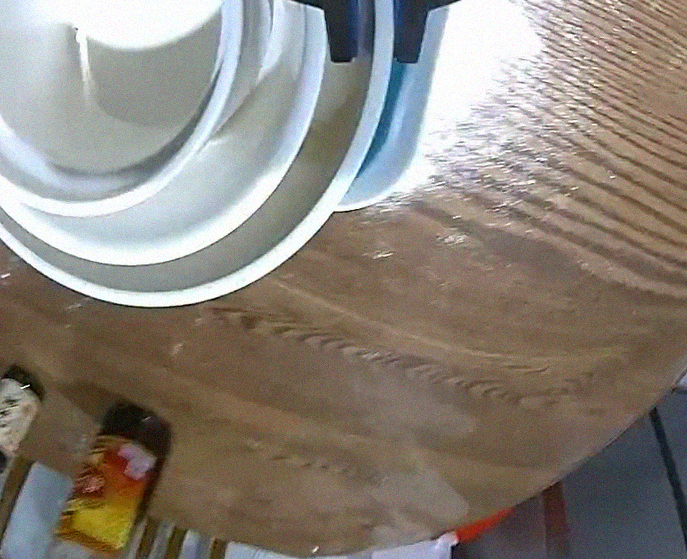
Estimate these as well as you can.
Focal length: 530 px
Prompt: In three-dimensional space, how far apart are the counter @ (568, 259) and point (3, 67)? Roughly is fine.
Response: about 27 centimetres

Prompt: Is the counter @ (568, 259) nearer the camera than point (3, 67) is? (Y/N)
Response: N

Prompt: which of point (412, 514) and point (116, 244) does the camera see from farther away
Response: point (412, 514)

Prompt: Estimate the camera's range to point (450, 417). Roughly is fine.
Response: about 37 centimetres

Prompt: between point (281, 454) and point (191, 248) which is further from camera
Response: point (281, 454)

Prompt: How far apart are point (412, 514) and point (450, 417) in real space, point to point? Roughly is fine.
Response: about 18 centimetres

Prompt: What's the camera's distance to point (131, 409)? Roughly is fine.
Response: about 41 centimetres

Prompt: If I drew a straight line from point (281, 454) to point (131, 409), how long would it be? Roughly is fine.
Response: about 13 centimetres

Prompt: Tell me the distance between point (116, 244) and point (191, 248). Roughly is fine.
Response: about 2 centimetres

